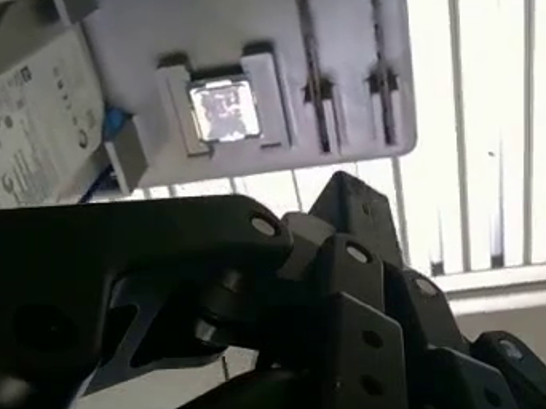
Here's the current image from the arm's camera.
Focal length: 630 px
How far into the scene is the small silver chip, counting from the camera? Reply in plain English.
It's 34.4cm away.
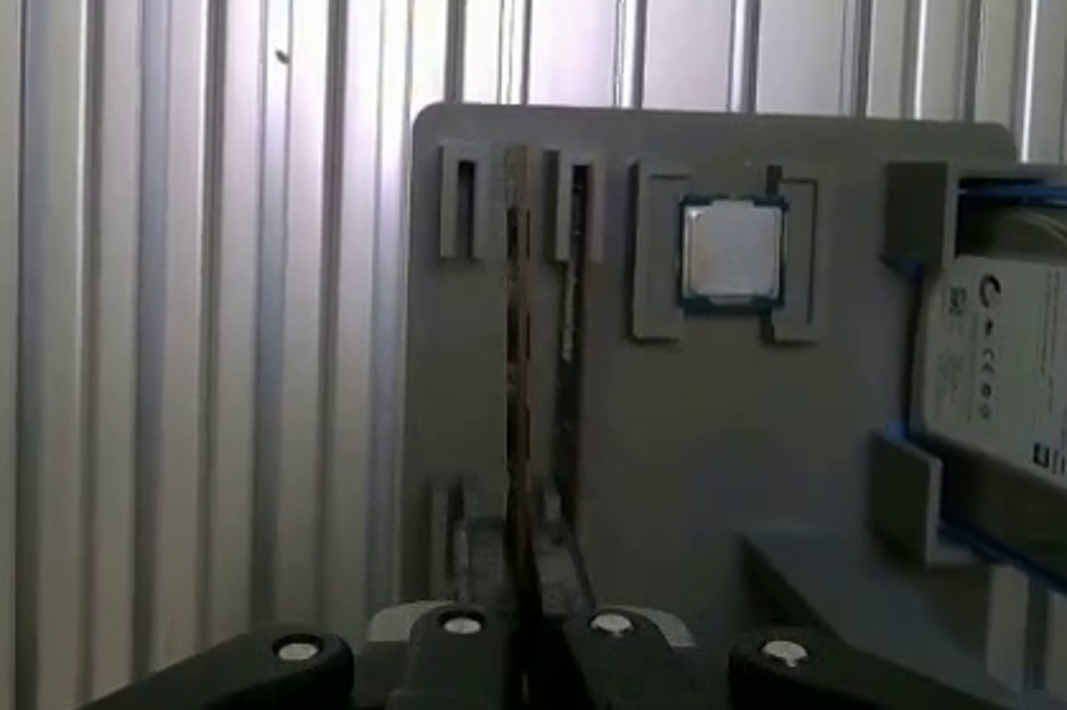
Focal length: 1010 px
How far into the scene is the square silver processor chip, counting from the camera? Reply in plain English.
It's 32.5cm away.
